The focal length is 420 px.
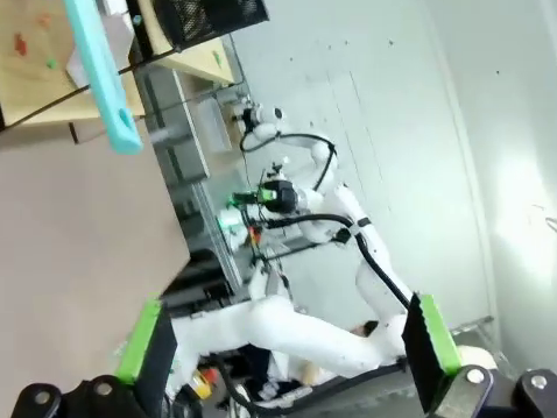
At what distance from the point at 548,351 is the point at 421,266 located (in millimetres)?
1624

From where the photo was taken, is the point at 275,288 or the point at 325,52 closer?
the point at 275,288

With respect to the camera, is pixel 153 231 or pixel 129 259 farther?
pixel 153 231

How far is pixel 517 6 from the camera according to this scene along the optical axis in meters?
1.959

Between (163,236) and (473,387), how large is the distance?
1.047 metres

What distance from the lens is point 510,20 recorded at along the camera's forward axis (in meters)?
2.105

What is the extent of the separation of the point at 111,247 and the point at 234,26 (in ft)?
1.871

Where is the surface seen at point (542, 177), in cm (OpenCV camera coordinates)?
(173.7, -18.9, 239.7)

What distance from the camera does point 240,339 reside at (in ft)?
3.384

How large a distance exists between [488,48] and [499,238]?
1.791m

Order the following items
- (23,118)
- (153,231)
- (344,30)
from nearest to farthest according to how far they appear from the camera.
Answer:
1. (23,118)
2. (153,231)
3. (344,30)

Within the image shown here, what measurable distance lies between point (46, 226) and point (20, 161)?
11.4 cm

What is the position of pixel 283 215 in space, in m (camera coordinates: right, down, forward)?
(0.015, 0.020, 1.177)

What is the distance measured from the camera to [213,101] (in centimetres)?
233.8

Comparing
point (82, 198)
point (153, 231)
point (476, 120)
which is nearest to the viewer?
point (82, 198)

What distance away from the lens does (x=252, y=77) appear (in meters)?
3.753

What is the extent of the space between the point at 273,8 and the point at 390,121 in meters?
1.518

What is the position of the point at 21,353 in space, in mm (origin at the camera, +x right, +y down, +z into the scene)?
(-346, 200, 475)

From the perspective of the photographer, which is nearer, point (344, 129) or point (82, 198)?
point (82, 198)

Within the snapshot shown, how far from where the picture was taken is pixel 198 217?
8.258 ft

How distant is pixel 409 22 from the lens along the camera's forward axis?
3.524 meters

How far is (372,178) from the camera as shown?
393.7cm

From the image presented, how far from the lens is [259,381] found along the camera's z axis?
88.81 inches
